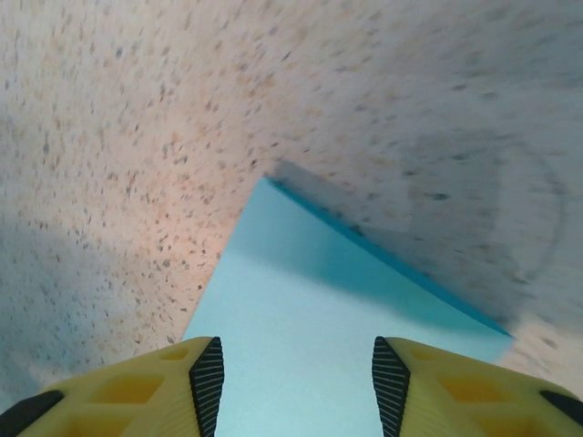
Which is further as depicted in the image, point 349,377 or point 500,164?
point 349,377

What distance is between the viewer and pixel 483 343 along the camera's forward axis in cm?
11.0

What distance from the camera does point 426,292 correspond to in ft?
0.375

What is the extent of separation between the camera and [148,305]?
159 millimetres

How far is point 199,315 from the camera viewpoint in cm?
14.9

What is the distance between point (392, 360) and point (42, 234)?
182 millimetres

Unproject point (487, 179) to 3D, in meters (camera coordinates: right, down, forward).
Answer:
(0.057, -0.012, 0.103)

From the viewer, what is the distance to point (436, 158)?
0.108m

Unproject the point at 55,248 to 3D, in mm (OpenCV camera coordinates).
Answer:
(-120, 14, 178)

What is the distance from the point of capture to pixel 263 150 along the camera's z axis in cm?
12.8

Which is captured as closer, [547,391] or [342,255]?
[547,391]

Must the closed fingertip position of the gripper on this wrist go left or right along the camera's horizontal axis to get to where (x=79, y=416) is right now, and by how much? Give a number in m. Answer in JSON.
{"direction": "left", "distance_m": 0.036}

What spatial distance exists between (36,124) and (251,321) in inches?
5.55

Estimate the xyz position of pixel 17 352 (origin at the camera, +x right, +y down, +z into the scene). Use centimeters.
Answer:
(-15.8, 7.5, 20.2)

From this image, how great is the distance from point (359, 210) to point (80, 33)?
0.142 metres

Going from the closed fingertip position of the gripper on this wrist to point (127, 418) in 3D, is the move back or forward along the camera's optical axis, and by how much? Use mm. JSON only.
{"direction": "back", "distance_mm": 36}

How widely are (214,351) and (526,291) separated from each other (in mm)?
90

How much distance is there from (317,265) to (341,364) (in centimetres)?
3.7

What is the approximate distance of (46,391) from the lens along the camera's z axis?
2.51 inches

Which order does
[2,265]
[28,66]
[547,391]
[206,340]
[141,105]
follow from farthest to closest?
[2,265]
[28,66]
[141,105]
[206,340]
[547,391]

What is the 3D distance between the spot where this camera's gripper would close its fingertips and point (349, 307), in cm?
3.7

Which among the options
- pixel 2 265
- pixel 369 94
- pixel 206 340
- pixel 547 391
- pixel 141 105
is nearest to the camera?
pixel 547 391

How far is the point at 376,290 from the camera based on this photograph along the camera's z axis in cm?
12.0

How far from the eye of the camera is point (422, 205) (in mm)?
111

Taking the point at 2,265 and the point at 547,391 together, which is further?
the point at 2,265

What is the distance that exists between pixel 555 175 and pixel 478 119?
25 millimetres

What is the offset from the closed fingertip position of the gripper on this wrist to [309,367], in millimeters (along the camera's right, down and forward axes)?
(5, 20, 41)
